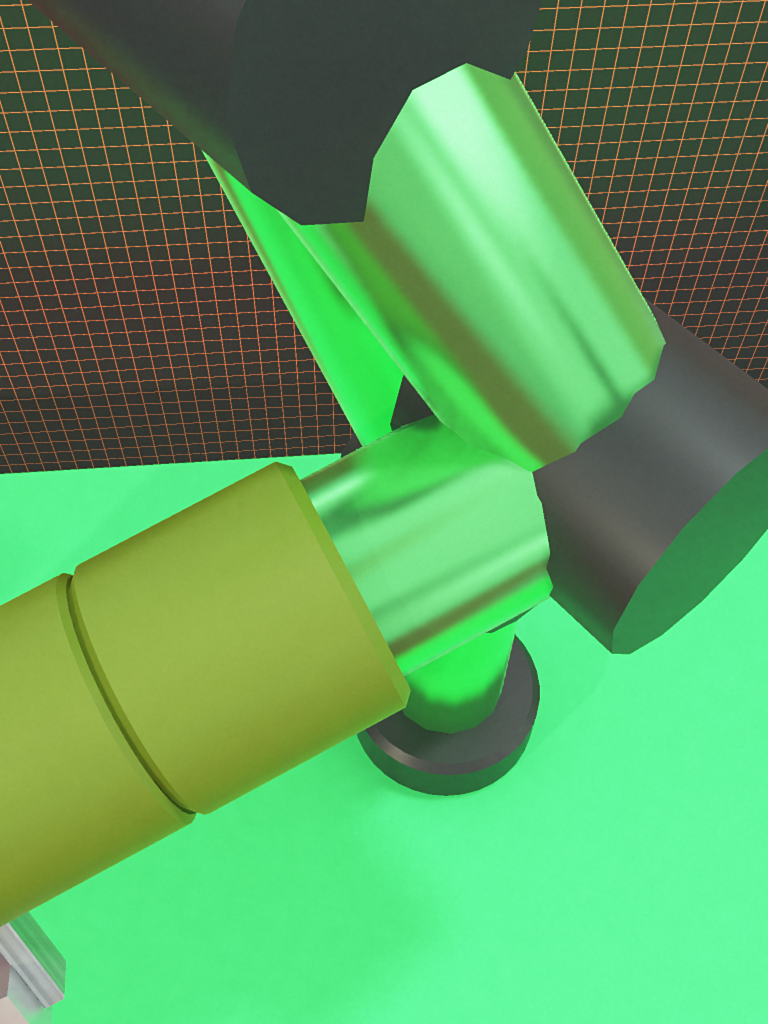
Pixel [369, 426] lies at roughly 334 mm from the camera.
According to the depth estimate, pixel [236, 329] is 813 mm from the camera.
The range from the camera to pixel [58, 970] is 298 mm.
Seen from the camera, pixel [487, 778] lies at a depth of 560 mm.
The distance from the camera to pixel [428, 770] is 545 mm.
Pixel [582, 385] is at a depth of 244 mm.
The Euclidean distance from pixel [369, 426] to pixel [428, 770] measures 258 mm.
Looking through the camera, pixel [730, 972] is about 525 mm away.
